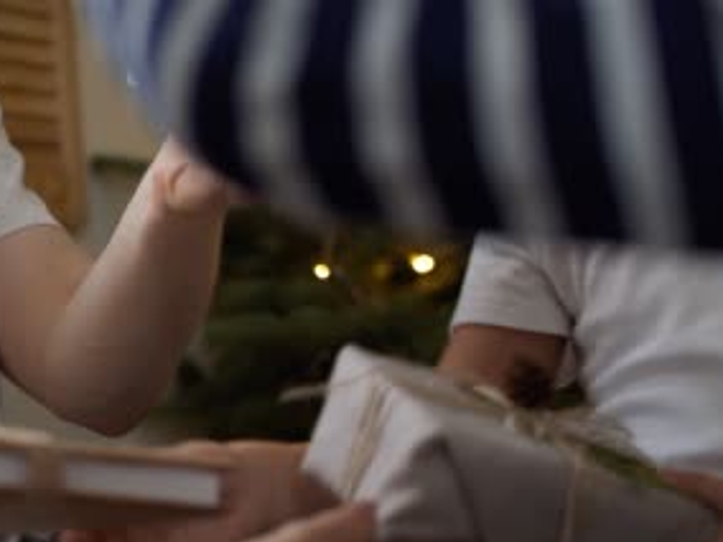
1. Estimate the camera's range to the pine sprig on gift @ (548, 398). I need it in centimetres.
About 150.0 centimetres
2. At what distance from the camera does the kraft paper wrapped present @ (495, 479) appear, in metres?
About 1.227 metres
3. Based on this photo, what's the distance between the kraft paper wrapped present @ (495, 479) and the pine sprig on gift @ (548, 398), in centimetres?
About 28.0 centimetres
